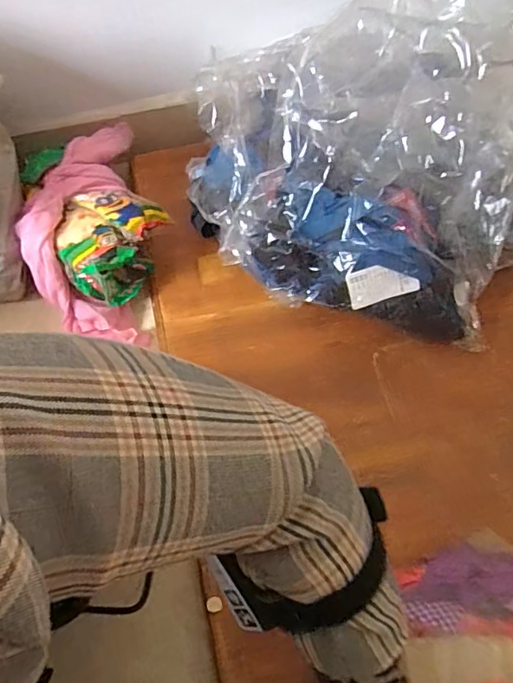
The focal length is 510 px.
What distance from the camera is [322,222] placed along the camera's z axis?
582mm

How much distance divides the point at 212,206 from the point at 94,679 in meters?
0.550

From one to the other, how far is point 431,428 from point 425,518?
0.354 ft

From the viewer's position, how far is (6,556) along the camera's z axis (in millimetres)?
138

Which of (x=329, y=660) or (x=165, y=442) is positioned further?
(x=329, y=660)

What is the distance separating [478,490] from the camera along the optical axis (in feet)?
1.910

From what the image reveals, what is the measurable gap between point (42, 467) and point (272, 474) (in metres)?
0.120

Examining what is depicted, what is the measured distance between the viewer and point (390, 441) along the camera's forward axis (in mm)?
608

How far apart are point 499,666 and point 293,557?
0.281 meters

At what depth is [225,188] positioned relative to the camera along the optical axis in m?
0.631

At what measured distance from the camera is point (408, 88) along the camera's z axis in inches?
20.66

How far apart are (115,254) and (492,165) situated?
437 millimetres

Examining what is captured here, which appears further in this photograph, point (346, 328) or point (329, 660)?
point (346, 328)

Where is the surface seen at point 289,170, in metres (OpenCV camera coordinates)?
(0.036, -0.188, 0.552)

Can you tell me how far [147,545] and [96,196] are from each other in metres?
0.560

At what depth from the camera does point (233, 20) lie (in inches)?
31.26

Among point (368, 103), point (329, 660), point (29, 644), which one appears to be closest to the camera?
point (29, 644)

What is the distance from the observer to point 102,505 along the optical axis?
18.7cm

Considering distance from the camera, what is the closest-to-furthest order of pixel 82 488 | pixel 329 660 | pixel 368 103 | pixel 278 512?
pixel 82 488 < pixel 278 512 < pixel 329 660 < pixel 368 103

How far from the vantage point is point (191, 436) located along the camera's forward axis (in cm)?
22.5

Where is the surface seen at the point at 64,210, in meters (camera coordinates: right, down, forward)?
(-0.253, -0.173, 0.657)

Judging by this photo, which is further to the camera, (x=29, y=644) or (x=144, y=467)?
(x=144, y=467)

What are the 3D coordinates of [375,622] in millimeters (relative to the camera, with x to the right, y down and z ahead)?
(68, 162, 301)
